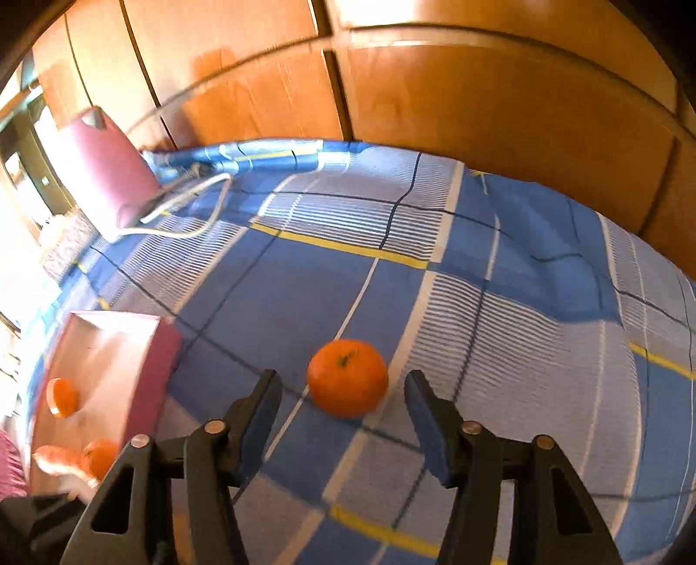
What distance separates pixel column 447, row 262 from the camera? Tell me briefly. Roughly 17.1 cm from the viewpoint.
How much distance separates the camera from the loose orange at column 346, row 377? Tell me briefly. 11.5 cm from the camera.
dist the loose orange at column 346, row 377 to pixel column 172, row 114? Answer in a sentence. My estimate is 53.5 cm.
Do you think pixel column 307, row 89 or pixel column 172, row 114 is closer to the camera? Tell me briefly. Pixel column 307, row 89, it seems.
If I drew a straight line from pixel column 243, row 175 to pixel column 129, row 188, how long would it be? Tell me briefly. 20.6 cm
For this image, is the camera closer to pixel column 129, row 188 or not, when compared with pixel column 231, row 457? Nope.
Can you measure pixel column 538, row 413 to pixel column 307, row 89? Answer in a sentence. I'd say 37.4 cm.
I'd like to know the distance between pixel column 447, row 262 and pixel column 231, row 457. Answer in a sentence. That's roughly 16.6 cm.
